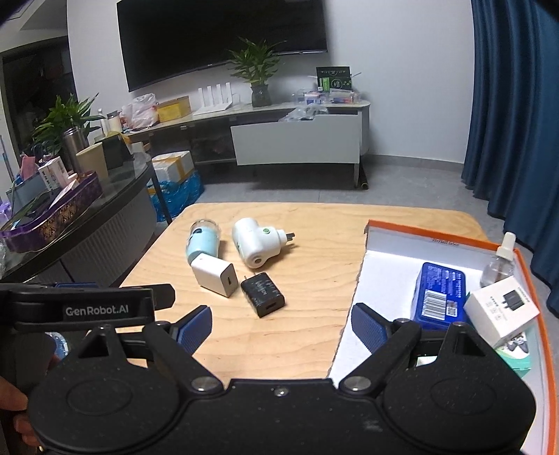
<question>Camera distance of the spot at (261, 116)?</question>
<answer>116.8 centimeters.</answer>
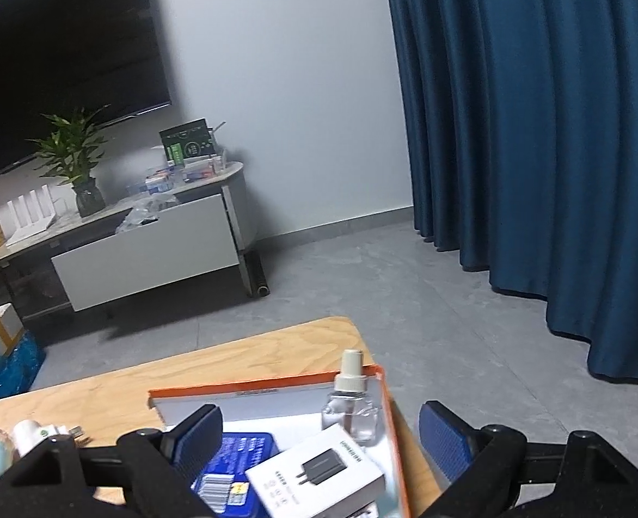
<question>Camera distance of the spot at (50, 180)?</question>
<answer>135.6 centimeters.</answer>
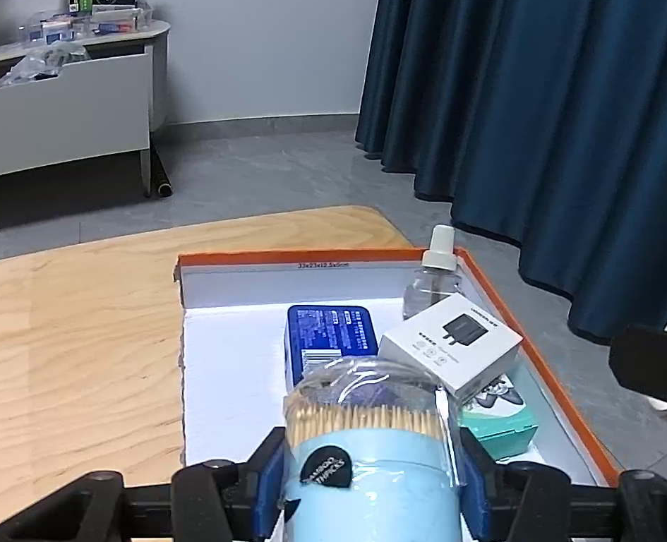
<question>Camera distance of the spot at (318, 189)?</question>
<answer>129.9 centimeters.</answer>
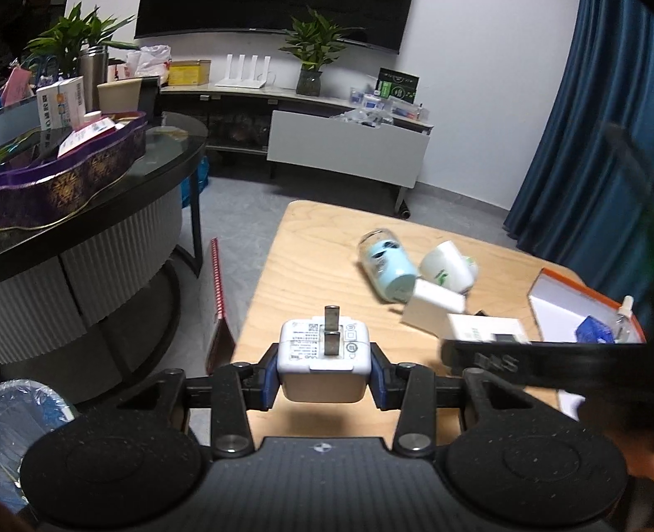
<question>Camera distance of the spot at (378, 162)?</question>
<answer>99.0 centimeters.</answer>
